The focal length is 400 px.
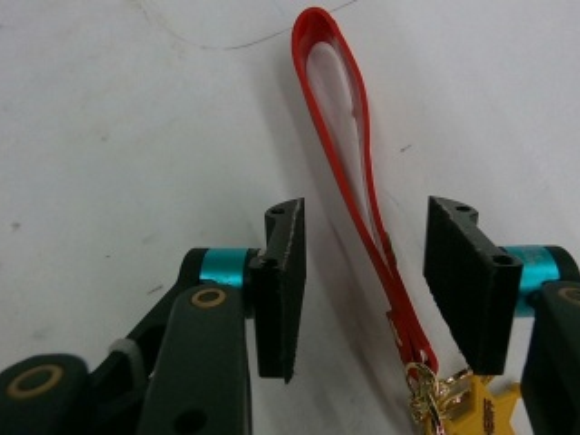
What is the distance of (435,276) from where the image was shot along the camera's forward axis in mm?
90

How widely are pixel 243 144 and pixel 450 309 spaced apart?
77mm

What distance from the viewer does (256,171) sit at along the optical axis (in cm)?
12.2

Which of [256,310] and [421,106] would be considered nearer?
[256,310]

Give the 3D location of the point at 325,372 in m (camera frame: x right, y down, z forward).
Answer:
(0.010, 0.044, 0.112)

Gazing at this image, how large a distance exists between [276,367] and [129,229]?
0.069 metres

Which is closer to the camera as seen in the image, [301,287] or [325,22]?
[301,287]

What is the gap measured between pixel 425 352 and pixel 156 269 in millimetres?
81

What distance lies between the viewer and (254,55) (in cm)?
12.9

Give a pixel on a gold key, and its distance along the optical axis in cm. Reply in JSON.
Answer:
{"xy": [483, 410], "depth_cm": 10.6}

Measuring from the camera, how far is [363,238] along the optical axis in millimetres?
116

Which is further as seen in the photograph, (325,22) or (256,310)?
(325,22)

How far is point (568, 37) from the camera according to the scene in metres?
0.133

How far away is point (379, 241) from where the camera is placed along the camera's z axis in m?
0.117

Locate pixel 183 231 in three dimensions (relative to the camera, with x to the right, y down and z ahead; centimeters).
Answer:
(-3.1, 0.4, 11.9)

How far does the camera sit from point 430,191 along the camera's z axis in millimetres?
121

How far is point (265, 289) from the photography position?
0.071m
